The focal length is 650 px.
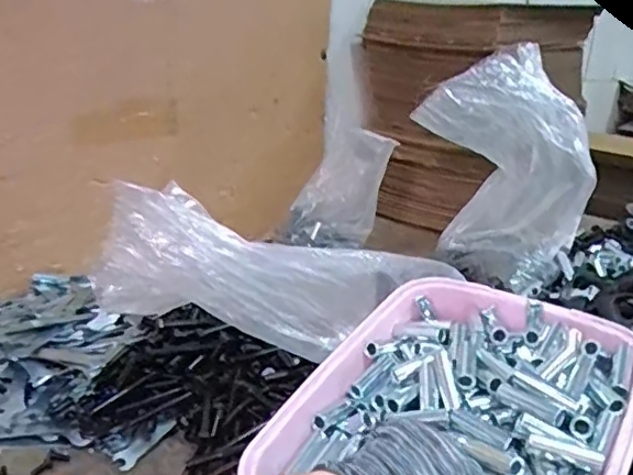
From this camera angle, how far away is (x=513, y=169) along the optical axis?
3.736ft

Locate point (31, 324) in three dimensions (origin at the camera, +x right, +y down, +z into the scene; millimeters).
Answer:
(-328, 101, 750)

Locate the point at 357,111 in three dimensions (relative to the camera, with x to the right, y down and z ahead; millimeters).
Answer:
(95, -289, 1499)

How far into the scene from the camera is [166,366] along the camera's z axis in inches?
26.34

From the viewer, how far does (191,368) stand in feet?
2.202

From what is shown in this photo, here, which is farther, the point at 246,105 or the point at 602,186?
the point at 602,186

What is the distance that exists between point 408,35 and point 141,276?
97.9cm

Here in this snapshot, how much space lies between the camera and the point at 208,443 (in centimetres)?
61.9

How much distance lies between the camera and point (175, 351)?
67.8cm

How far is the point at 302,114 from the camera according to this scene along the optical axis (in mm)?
1305

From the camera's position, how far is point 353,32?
56.34 inches

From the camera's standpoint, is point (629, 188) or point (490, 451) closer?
point (490, 451)

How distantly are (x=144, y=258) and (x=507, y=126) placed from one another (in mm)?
671

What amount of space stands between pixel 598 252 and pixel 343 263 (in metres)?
0.560

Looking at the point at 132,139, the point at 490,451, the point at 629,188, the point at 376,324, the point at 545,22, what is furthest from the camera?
the point at 629,188

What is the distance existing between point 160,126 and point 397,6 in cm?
62.2

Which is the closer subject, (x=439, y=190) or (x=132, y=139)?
(x=132, y=139)

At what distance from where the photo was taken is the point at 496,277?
0.996 m

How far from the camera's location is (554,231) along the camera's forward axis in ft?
3.489

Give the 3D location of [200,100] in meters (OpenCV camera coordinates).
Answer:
(-0.199, -0.235, 1.119)

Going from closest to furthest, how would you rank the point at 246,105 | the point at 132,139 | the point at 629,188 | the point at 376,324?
the point at 376,324, the point at 132,139, the point at 246,105, the point at 629,188

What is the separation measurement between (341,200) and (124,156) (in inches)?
16.74

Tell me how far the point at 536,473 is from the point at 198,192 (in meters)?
0.821
